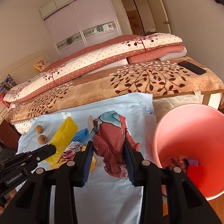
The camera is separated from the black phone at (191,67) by 37.1 centimetres.
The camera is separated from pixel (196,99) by 35.7 centimetres.
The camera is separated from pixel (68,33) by 196.0 centimetres.
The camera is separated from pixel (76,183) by 5.9 centimetres.
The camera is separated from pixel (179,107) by 21.7 centimetres.
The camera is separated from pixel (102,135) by 10.9 centimetres.
